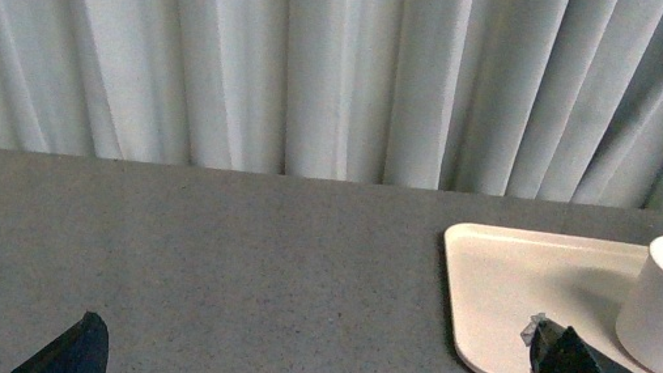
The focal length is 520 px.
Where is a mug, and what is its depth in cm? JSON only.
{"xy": [661, 309], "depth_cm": 38.0}
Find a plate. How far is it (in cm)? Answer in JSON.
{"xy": [510, 296], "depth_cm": 49.4}
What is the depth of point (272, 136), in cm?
72.5
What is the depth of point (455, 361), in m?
0.418
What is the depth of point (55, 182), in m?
0.690
